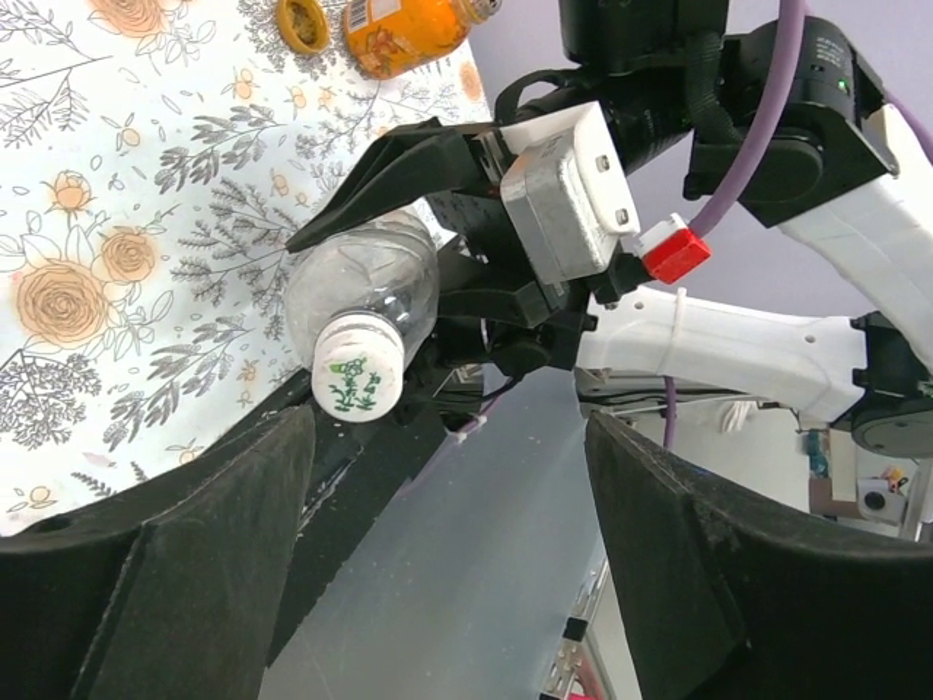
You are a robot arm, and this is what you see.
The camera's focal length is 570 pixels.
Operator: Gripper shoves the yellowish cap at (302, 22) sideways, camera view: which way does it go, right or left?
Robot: left
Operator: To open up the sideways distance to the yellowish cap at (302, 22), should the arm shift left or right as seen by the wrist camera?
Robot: right
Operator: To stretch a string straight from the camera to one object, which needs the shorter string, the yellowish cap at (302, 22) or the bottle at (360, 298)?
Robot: the bottle
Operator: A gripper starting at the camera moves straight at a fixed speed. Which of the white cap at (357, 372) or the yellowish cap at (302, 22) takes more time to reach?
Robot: the yellowish cap
